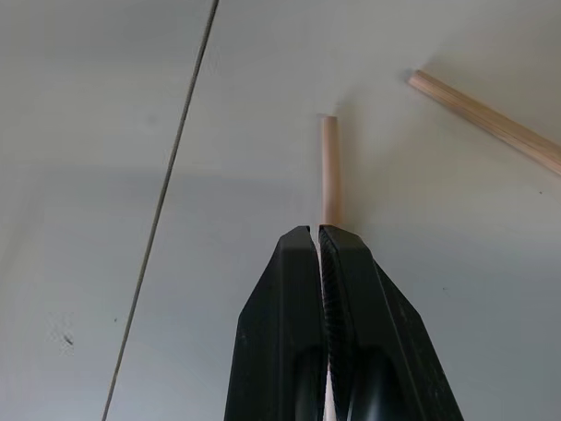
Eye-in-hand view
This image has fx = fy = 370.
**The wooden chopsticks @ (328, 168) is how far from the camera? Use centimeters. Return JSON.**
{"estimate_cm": 11.7}

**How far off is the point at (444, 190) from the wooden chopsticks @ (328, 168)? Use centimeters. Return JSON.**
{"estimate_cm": 3.5}

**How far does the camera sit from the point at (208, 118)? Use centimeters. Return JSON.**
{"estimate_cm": 13.1}

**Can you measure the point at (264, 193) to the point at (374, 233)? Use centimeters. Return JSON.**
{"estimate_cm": 3.8}

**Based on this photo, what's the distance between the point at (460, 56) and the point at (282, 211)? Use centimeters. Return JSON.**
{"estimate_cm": 7.1}

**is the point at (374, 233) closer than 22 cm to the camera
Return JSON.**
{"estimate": true}

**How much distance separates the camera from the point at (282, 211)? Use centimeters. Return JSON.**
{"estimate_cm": 12.2}

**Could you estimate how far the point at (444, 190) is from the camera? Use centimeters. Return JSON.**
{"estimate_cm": 10.8}

